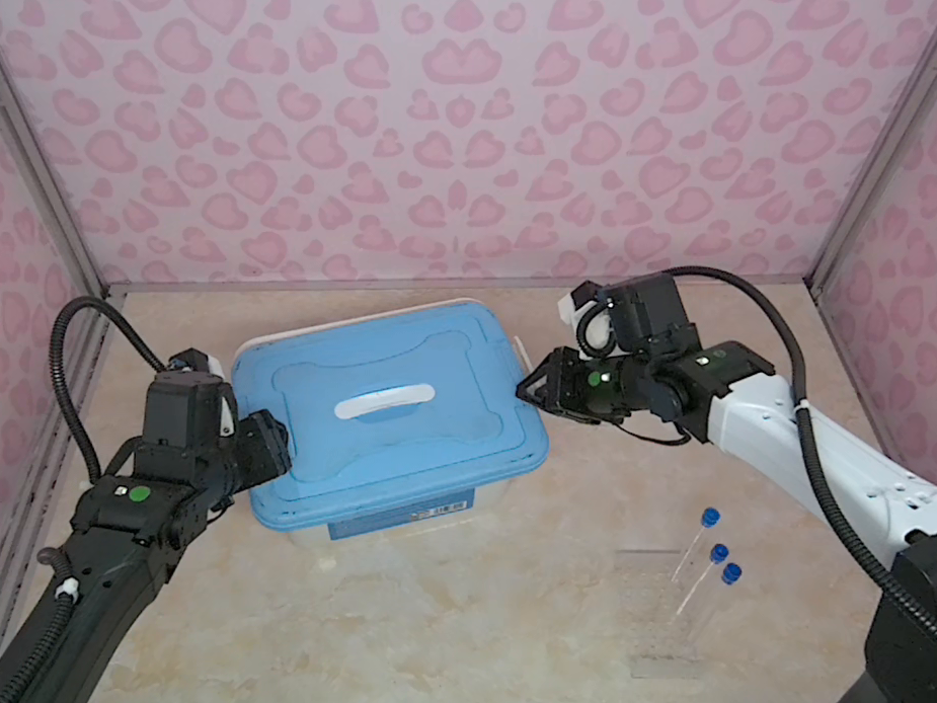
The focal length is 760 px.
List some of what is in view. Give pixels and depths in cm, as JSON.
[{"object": "clear test tube rack", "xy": [681, 650], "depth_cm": 85.8}, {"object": "clear plastic pipette", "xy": [385, 573], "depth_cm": 92.3}]
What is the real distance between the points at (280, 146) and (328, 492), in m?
0.529
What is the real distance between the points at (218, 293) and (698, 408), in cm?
84.0
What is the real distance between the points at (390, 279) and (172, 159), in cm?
38.3
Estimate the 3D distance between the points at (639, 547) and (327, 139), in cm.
68.8
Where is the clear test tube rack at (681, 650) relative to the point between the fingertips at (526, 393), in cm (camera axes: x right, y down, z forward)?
17.4, 29.1, -0.8
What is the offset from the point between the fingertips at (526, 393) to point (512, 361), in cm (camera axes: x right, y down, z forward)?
-1.0, -3.6, 5.3
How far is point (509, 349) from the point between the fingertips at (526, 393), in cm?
7.6
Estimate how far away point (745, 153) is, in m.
1.092
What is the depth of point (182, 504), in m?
0.576
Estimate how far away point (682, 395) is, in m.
0.627
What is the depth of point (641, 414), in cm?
107.3
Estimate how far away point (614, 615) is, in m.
0.891
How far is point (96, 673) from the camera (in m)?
0.493
